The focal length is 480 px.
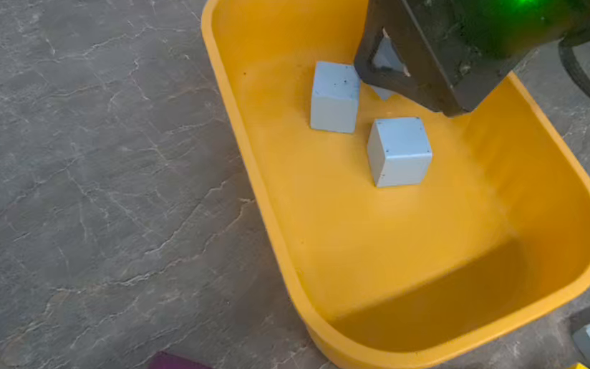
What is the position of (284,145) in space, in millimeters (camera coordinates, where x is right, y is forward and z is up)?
(-4, 315, 23)

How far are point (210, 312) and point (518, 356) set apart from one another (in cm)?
16.7

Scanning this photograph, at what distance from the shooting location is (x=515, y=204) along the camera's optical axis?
0.917 ft

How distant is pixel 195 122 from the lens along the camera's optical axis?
1.082ft

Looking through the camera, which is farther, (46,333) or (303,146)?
(303,146)

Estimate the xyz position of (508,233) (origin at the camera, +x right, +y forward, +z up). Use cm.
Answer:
(13.3, 28.1, -2.9)

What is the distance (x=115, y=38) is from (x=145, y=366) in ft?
0.730

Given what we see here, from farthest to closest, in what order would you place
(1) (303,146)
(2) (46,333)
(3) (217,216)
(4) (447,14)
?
(1) (303,146)
(3) (217,216)
(2) (46,333)
(4) (447,14)

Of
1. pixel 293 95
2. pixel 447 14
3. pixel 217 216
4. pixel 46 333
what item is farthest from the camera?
pixel 293 95

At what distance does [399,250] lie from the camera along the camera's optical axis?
277mm

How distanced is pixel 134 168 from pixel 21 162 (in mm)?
61

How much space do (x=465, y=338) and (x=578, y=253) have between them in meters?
0.087

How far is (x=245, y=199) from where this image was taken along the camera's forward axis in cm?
29.9

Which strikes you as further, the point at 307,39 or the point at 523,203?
the point at 307,39

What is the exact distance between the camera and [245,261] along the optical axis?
0.914 feet

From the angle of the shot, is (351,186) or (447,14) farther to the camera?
(351,186)

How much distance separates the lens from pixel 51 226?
0.291m

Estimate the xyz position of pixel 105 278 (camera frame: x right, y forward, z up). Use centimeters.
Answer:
(-9.5, 27.5, -4.6)

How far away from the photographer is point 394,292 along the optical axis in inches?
10.40

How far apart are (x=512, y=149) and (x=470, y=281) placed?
79mm

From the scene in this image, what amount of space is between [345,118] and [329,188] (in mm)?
45

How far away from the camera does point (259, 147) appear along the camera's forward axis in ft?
1.028

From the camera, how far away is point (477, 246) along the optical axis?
278 mm
